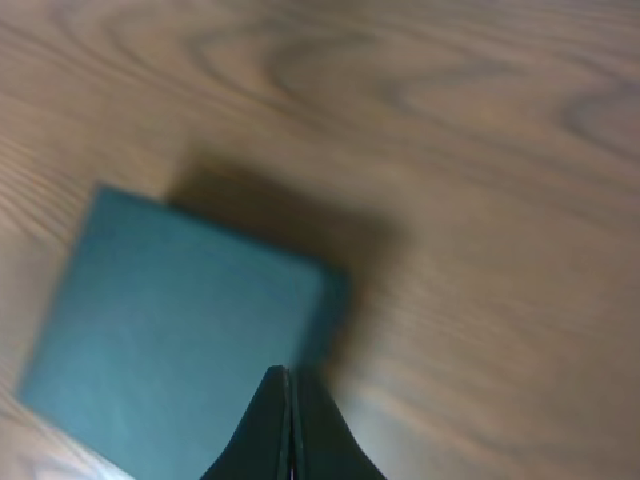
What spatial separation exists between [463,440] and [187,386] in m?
0.20

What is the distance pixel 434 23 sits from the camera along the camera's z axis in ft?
1.16

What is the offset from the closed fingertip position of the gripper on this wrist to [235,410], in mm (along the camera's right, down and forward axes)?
(-48, 78, 187)

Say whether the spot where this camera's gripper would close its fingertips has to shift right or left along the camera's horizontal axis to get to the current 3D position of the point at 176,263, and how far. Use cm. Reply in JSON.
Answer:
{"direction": "left", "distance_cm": 9.5}

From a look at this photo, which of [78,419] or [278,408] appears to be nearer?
[278,408]

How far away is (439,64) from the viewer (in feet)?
1.15

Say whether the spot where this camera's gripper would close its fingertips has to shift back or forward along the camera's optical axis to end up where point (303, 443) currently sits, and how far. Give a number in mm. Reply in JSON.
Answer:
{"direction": "back", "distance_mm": 31}

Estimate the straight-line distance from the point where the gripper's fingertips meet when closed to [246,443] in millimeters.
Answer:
32

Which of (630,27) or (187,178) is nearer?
(630,27)

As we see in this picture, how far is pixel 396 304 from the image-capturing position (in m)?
0.34

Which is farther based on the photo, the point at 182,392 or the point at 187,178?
the point at 187,178

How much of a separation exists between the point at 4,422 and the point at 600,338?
1.854ft

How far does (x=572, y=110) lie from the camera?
32.2cm

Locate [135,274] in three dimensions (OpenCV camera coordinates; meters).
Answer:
(-0.138, 0.025, 0.312)

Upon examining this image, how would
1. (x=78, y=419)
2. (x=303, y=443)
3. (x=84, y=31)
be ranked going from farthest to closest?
1. (x=84, y=31)
2. (x=78, y=419)
3. (x=303, y=443)

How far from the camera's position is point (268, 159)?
0.38 m

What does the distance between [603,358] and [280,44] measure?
352mm

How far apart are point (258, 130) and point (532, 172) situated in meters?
0.23

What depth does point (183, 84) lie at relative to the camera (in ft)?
1.36

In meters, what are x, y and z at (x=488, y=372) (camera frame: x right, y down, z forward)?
(0.120, 0.095, 0.321)

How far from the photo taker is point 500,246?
327 mm

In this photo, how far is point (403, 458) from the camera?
1.088 ft

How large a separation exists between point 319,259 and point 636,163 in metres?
0.23

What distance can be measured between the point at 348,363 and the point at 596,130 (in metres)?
0.25

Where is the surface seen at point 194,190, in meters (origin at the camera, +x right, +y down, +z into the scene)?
(-0.119, -0.047, 0.401)

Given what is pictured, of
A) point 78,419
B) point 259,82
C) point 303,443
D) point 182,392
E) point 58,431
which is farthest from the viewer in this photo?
point 58,431

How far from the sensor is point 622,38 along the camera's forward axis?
318 mm
